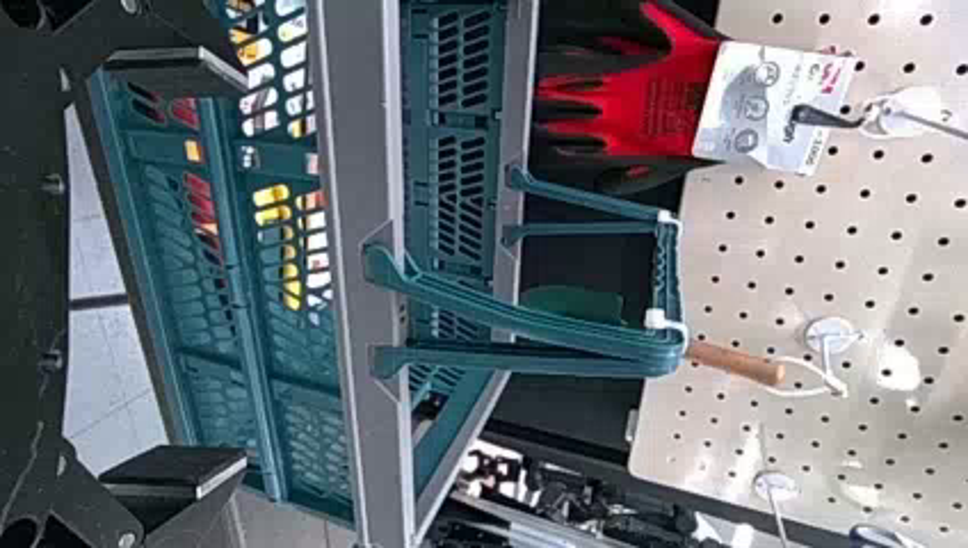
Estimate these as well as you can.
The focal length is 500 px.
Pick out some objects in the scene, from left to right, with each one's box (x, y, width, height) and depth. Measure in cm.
- teal plastic shopping basket: [89, 0, 416, 525], 21.1 cm
- red and black glove: [532, 0, 194, 194], 34.8 cm
- wooden handled tool: [687, 340, 98, 46], 35.4 cm
- metal pegboard hook: [753, 422, 48, 126], 48.1 cm
- metal pegboard hook: [804, 317, 59, 80], 41.2 cm
- metal pegboard hook: [861, 87, 107, 52], 34.0 cm

